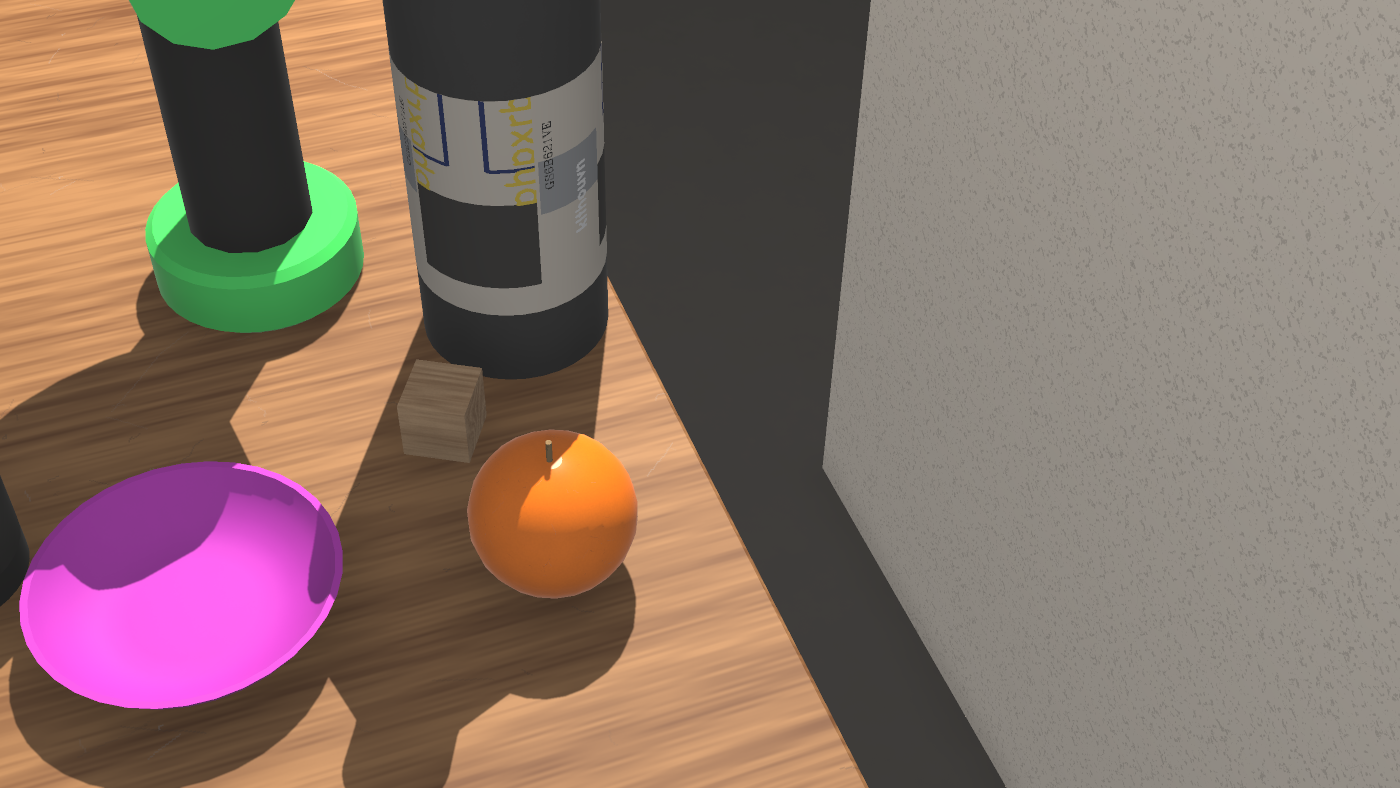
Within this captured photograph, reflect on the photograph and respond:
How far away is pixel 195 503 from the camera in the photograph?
71.3 centimetres

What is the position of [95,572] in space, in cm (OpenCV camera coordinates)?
(-24.5, 7.2, 69.1)

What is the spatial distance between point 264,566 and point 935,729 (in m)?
0.86

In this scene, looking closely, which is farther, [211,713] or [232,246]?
[232,246]

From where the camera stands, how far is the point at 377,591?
698mm

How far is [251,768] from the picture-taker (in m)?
0.64

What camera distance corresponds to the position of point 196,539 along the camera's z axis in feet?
2.33

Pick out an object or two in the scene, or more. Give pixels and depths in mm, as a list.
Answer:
- cube (442, 411): 730 mm

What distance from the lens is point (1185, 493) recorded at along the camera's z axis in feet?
3.36

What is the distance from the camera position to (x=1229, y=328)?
93.8cm

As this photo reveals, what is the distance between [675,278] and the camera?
6.050 ft

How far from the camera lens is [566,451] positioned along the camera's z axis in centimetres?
67.0

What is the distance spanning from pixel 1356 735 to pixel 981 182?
0.45m

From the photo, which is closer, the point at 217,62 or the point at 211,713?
the point at 211,713

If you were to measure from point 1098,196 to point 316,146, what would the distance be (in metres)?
0.47

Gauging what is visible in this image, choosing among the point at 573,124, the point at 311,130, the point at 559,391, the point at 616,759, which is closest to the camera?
the point at 616,759

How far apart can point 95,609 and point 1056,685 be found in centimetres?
78.1

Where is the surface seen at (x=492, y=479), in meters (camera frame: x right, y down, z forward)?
(-0.081, 0.033, 0.667)
